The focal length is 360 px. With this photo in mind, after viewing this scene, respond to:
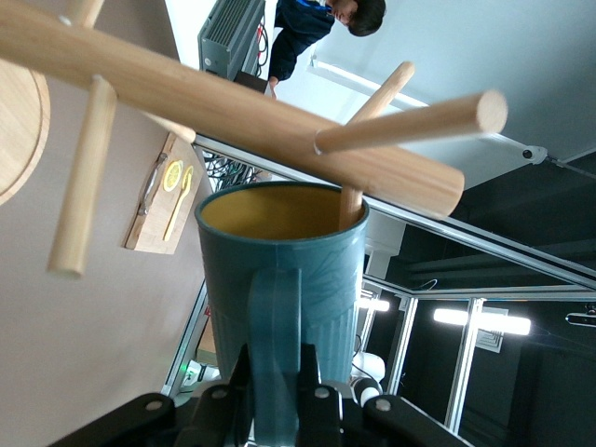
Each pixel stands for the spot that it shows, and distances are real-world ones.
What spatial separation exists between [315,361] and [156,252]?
0.709 metres

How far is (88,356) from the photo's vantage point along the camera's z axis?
62.2cm

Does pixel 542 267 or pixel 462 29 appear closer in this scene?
pixel 542 267

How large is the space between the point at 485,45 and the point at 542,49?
1.208 feet

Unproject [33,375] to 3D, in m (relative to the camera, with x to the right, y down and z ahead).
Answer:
(-0.340, 0.189, 0.456)

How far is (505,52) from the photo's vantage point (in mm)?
2556

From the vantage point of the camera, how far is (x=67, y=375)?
563 mm

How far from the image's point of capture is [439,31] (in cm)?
252.9

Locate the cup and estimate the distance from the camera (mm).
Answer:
(279, 270), 134 mm

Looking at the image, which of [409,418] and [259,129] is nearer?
[409,418]

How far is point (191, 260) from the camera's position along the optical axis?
1348mm

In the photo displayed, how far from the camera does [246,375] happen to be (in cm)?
13.2

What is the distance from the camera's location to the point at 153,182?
62.8 cm

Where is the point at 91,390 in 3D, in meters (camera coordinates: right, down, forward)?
(-0.413, 0.322, 0.706)

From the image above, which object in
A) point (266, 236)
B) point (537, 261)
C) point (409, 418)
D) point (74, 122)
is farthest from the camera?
point (537, 261)

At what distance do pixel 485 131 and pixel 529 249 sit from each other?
3.154 ft

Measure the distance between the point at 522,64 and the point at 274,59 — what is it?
193.6 centimetres

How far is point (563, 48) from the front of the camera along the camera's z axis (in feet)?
7.953
